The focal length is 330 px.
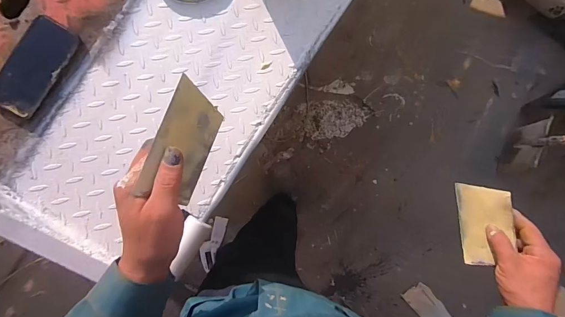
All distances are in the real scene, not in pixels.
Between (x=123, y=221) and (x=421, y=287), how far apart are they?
1458 millimetres

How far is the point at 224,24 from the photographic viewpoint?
1.921ft

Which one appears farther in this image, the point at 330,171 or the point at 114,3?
the point at 330,171

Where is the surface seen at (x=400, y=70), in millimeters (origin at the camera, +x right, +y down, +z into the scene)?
(536, -400, 1505)

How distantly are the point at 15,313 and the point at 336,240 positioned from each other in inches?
54.28

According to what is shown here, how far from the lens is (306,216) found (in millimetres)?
1491

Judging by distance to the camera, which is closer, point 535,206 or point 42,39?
point 42,39

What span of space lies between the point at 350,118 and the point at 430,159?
395 mm

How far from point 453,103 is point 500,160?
0.310 metres

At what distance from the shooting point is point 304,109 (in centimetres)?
150.1

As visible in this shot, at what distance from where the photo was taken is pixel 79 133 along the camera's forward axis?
0.557 m

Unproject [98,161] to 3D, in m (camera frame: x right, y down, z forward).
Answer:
(-0.311, 0.005, 0.561)

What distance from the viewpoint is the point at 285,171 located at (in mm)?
1482

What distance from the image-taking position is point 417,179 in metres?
1.460

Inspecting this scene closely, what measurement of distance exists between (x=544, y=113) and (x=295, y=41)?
1.299m

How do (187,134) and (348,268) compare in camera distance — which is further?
(348,268)

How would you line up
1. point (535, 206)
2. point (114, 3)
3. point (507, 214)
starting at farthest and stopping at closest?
point (535, 206), point (114, 3), point (507, 214)

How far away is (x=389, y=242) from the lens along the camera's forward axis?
147.6cm

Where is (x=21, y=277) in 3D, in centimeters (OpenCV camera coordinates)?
(-108.4, 49.5, 137.3)

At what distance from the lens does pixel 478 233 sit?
1.762 feet

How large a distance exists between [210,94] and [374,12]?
121.4 cm

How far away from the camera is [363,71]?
1.513 m

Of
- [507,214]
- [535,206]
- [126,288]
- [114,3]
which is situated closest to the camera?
[126,288]
